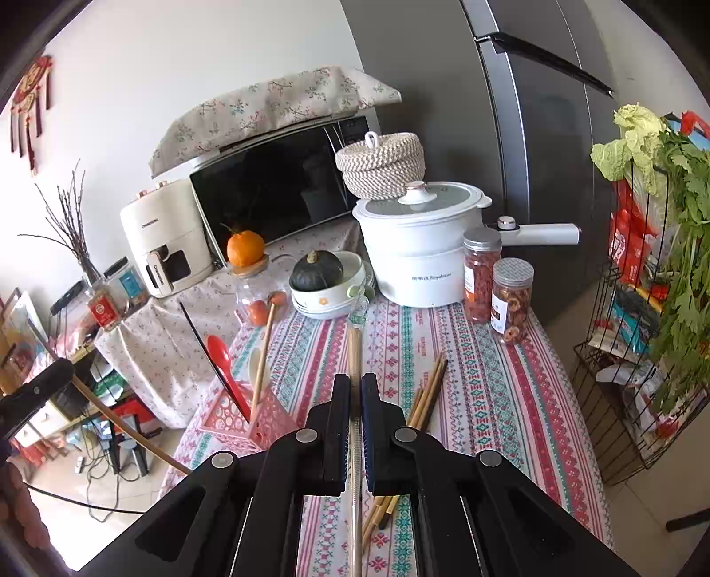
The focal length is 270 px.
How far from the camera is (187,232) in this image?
1.959 ft

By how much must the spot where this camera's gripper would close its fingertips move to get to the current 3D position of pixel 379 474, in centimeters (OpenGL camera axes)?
(0.5, -0.7, 6.4)

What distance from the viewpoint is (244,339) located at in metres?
0.54

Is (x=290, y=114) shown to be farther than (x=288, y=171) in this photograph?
No

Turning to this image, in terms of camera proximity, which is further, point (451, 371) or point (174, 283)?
point (174, 283)

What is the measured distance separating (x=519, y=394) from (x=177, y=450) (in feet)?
1.72

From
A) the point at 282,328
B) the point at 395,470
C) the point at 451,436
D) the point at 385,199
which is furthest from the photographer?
the point at 282,328

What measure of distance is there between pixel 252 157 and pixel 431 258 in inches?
17.74

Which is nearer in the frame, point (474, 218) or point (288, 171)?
point (474, 218)

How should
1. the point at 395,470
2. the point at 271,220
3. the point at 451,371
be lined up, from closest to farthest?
the point at 395,470, the point at 451,371, the point at 271,220

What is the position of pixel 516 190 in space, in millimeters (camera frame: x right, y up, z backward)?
(341, 261, -472)

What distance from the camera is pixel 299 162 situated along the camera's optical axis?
0.56 metres

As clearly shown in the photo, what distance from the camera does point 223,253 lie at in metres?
0.59

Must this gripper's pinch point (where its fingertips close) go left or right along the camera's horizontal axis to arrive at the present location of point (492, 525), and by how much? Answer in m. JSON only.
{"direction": "right", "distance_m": 0.031}

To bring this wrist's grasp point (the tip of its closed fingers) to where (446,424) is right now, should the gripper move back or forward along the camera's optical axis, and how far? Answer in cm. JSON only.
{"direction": "forward", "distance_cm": 17.2}

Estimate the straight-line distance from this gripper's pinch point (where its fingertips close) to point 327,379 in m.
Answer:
0.29

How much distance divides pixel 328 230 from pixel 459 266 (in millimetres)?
408

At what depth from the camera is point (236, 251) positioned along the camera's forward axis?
19.44 inches

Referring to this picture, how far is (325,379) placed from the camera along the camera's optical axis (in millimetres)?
409

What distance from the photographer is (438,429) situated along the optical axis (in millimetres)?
300

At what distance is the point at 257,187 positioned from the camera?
55.4 centimetres

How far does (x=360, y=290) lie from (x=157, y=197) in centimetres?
56.6

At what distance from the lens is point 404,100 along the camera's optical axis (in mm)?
625

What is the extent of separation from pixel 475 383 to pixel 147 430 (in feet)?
3.53

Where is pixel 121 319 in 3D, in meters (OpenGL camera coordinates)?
(-0.696, -0.020, -0.585)

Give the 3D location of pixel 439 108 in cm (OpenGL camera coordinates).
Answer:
(21.0, 51.8, -52.8)

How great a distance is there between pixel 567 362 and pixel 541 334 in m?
0.39
